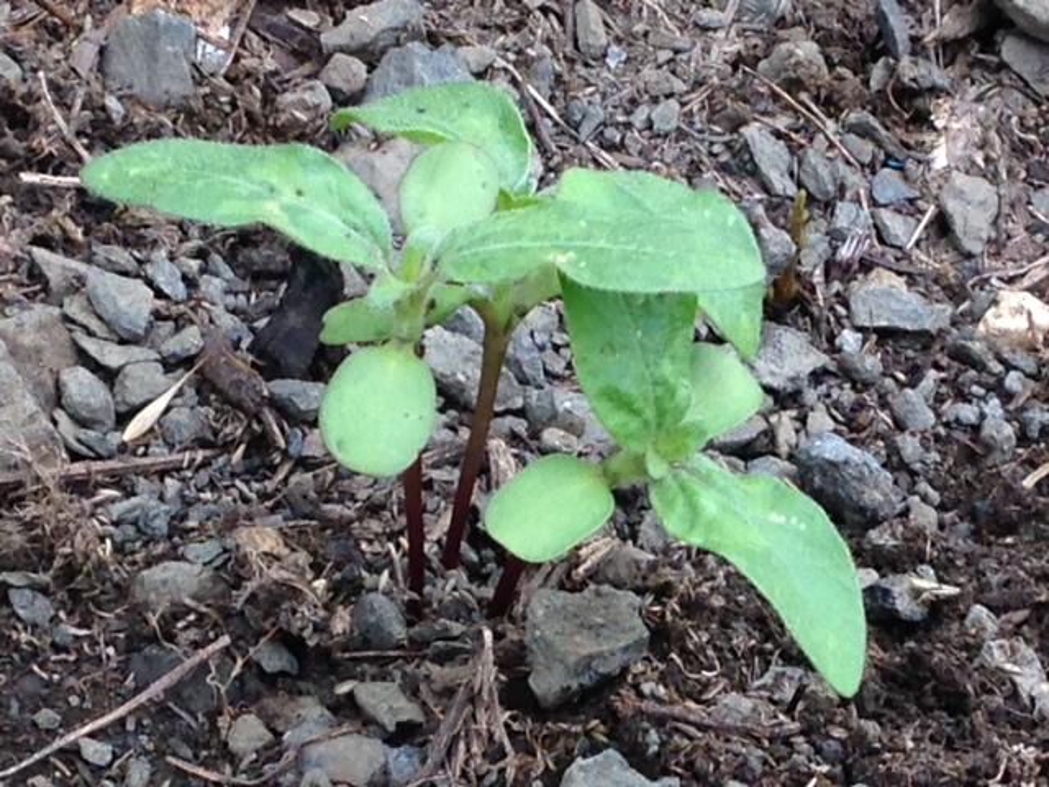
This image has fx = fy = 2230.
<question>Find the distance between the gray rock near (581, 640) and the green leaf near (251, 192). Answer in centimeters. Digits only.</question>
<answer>11.3</answer>
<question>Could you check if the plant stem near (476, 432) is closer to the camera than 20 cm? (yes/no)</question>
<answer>no</answer>
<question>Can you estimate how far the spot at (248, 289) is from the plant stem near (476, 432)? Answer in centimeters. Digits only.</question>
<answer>11.1</answer>
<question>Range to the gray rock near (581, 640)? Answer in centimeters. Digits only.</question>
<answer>42.4</answer>
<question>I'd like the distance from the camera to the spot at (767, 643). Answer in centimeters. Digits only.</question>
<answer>44.4</answer>
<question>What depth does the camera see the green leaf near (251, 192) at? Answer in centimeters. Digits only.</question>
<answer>36.7</answer>
